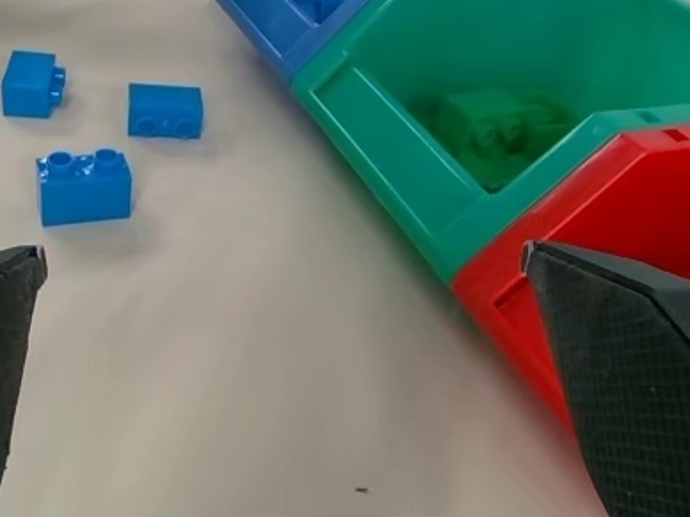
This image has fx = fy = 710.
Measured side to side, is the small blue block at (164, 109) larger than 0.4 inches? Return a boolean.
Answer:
True
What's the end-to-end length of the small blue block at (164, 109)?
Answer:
About 1.2 inches
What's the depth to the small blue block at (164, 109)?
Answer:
About 11.5 inches
